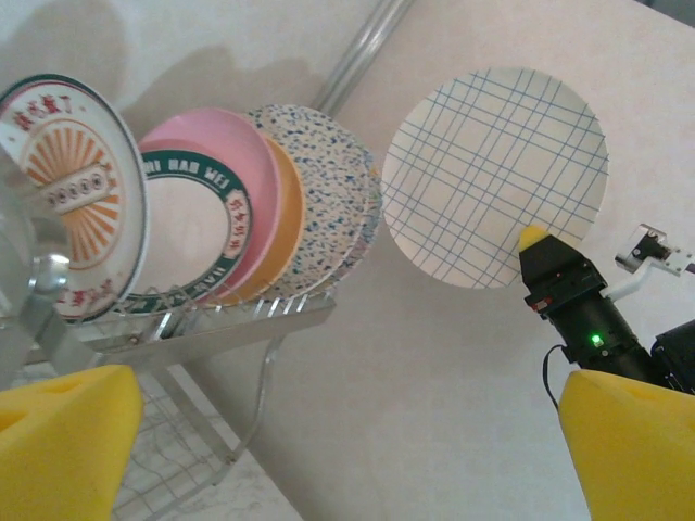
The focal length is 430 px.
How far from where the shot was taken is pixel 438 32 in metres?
0.698

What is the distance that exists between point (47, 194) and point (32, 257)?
10.4 cm

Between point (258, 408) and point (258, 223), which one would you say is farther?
point (258, 408)

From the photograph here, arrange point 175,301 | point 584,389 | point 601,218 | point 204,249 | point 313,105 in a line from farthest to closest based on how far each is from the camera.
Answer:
point 313,105 > point 601,218 > point 204,249 > point 175,301 > point 584,389

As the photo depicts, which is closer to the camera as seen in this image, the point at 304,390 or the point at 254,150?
the point at 254,150

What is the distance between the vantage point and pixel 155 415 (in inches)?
26.32

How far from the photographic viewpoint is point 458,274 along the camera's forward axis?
1.611ft

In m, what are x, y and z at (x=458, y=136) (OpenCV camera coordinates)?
(0.133, -0.145, 0.501)

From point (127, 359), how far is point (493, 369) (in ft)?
1.741

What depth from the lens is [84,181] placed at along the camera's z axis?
1.015ft

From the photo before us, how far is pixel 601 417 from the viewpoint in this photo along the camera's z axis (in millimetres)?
81

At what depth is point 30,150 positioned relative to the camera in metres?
0.324

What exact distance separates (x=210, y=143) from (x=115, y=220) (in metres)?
0.162

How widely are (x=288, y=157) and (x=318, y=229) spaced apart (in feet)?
0.289

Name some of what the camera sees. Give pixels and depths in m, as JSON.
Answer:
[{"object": "grid-lined plate", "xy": [494, 174], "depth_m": 0.480}, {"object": "racked plates", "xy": [206, 217], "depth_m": 0.415}]

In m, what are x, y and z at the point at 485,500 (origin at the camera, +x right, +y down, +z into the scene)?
(0.213, 0.370, 0.642)

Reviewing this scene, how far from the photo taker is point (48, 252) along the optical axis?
24.6 centimetres

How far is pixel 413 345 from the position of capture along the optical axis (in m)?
0.700
